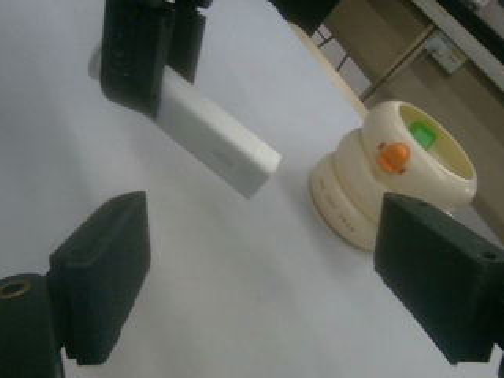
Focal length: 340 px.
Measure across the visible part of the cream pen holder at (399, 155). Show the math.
True size ≈ 12.9 cm
Opposite edges: (342, 233), (445, 130)
Size in the image = √((445 − 342)² + (233 − 130)²) = 146 px
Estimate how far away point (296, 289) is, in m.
0.24
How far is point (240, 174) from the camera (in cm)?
14.6
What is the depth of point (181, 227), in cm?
22.4
